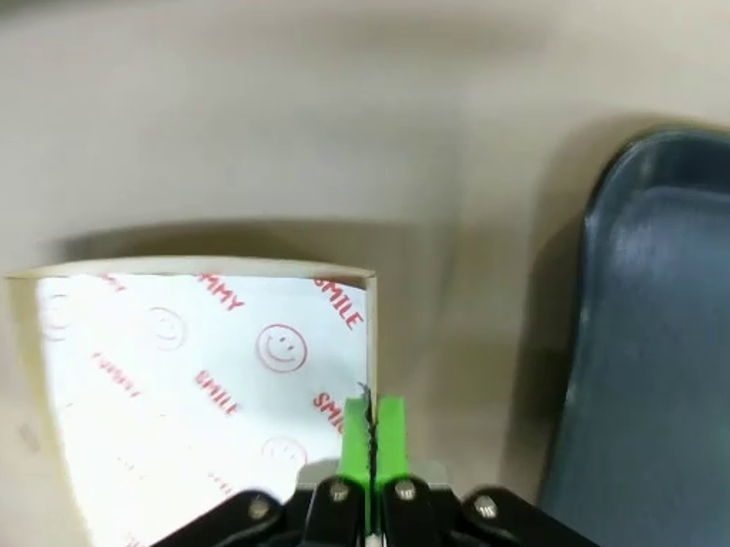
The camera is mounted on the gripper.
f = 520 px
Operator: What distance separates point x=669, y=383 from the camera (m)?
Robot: 0.166 m
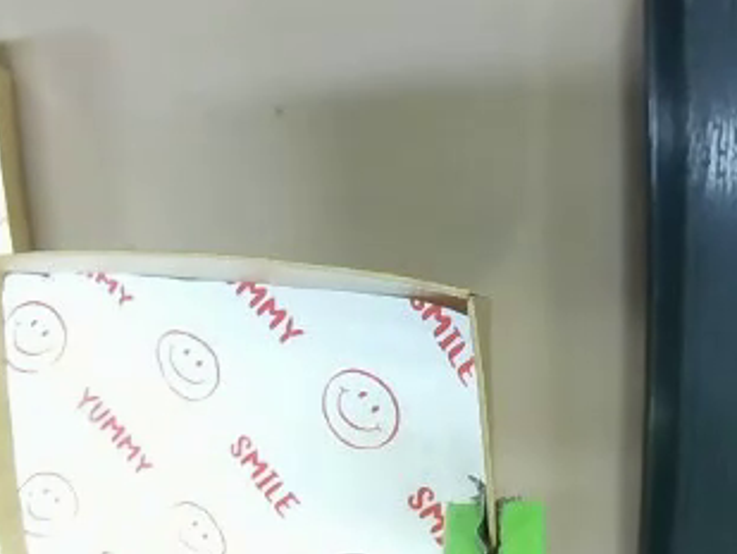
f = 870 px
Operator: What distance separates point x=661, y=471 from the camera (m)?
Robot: 0.343 m
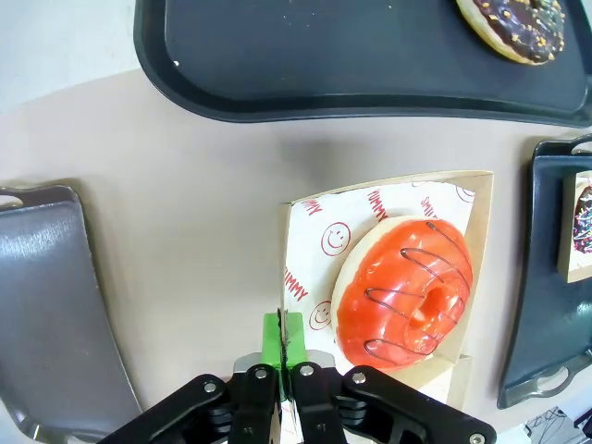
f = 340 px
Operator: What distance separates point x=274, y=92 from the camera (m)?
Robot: 0.303 m
